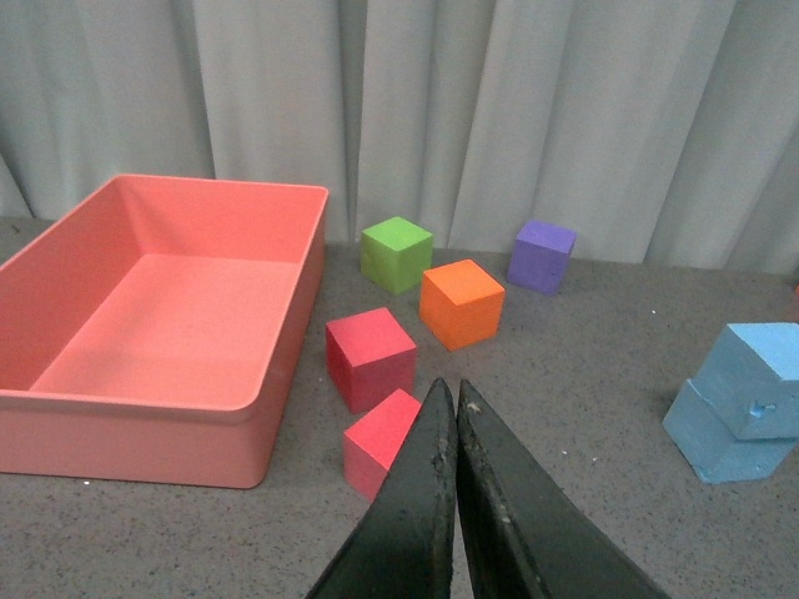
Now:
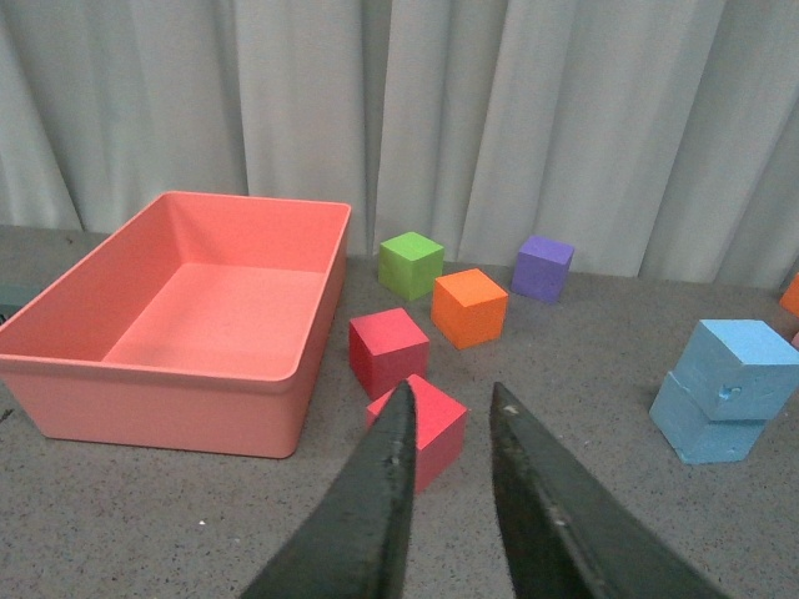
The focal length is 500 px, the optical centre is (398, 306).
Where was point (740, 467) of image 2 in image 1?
[766, 485]
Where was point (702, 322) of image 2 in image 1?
[729, 326]
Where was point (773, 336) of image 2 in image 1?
out of view
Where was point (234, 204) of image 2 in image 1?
[197, 187]
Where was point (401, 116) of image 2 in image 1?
[383, 87]
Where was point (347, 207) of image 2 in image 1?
[325, 191]
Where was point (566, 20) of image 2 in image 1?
out of view
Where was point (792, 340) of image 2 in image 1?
out of view
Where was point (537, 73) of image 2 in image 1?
[537, 36]
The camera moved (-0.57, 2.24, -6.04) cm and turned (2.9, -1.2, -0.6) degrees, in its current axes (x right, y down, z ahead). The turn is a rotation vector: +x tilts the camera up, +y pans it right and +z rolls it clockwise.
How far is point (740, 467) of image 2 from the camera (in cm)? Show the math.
In image 1: (766, 485)
Lens distortion: small
Corrected for the turn = (766, 485) rotated by (-2.9, 1.2, 0.6) degrees = (788, 521)
Parallax in y = 521 − 467 = 54 px
Pixels from centre = 521 − 306 = 215 px
Depth = (focal length × move down − pixels from centre × move ahead) / parallax = (500 × 2.24 − 215 × (-6.04)) / 54 = (1120 − (-1298.6)) / 54 = 2418.6 / 54 = 44.8 cm
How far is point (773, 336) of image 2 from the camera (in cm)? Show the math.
In image 1: out of view, so can't triangulate
Depth ≈ 39.8 cm
